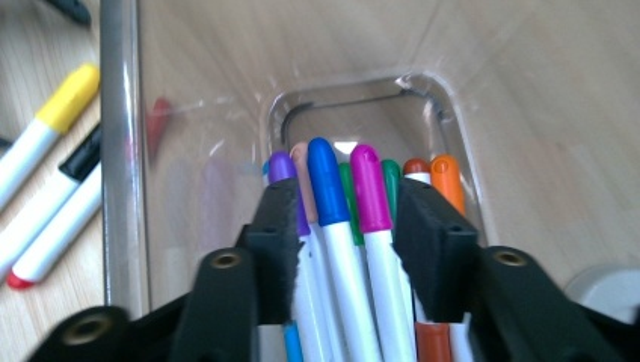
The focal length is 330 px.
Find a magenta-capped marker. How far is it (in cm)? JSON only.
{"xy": [370, 189], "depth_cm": 17.2}
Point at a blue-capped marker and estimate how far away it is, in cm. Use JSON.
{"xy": [363, 346], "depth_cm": 15.9}
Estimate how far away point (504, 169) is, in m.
0.203
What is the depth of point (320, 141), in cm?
17.9
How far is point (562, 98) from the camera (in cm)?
21.2
